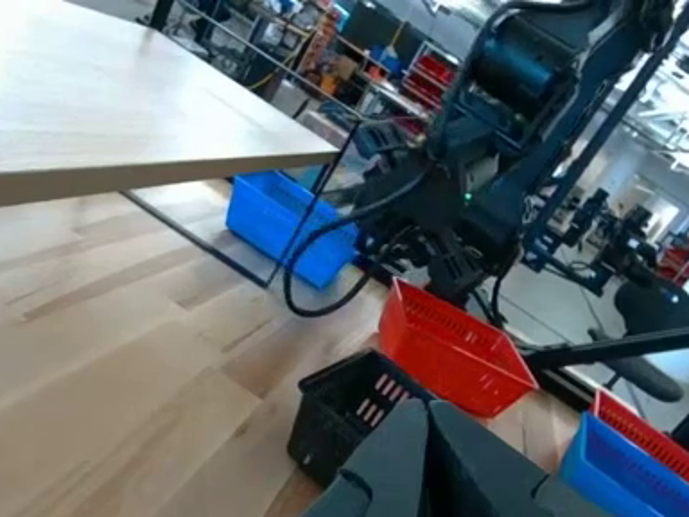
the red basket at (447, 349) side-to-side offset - right: 1.9 in
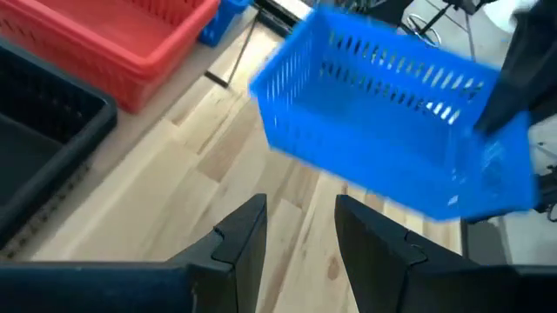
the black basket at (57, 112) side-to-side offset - left: 5.4 in
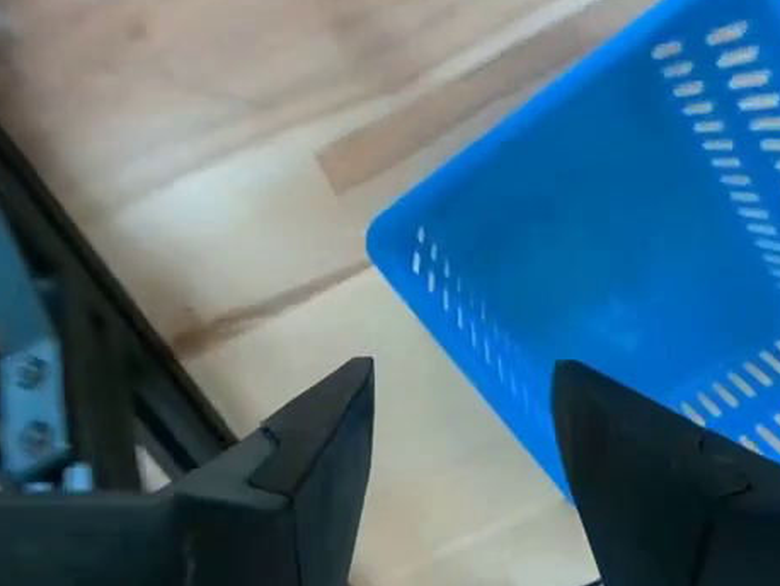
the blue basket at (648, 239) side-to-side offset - right: 2.9 in
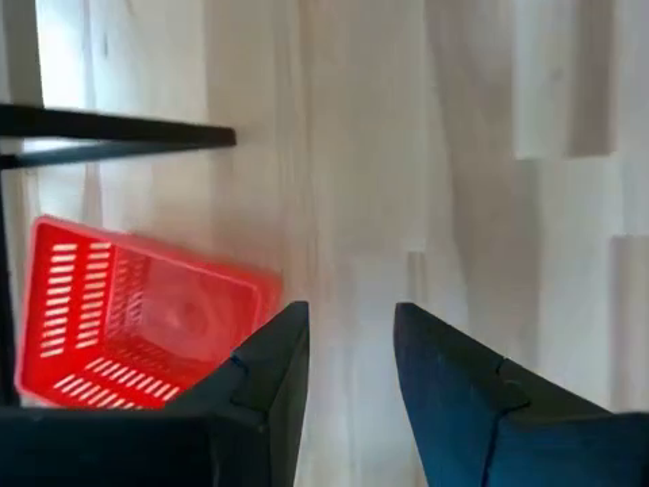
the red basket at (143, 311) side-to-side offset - left: 5.2 in
